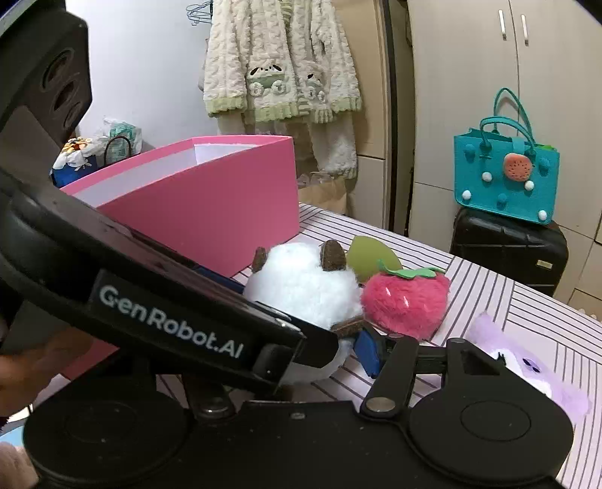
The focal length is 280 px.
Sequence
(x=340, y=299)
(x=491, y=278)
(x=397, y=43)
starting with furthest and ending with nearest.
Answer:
(x=397, y=43) → (x=491, y=278) → (x=340, y=299)

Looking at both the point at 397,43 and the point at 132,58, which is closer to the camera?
the point at 397,43

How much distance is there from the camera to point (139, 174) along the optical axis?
0.317 m

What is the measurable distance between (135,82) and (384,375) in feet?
4.679

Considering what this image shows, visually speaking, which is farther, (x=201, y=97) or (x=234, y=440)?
(x=201, y=97)

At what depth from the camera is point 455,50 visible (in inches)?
21.46

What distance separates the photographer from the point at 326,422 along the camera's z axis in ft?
0.181

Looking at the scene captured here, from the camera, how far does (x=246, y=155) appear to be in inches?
8.54

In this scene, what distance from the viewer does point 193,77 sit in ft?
3.598

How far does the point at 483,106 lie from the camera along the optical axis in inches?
23.11

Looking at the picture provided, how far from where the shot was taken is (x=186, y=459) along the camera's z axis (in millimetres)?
42

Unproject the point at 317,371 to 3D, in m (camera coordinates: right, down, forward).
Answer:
(0.010, 0.053, 0.127)

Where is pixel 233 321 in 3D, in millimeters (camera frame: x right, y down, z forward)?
(-14, 14, 61)

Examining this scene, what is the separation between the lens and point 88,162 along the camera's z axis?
0.817 meters

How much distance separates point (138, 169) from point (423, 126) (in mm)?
809

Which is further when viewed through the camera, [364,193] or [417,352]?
[364,193]

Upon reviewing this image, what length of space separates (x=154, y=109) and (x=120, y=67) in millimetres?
290

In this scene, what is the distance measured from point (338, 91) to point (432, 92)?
1.076 ft

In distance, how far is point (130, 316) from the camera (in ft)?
0.159

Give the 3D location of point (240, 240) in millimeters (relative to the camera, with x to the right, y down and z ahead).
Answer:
(-50, -18, 244)

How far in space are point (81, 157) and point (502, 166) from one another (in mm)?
1338

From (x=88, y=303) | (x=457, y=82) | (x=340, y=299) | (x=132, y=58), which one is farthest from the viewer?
(x=132, y=58)

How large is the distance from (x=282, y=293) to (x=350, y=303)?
34 millimetres
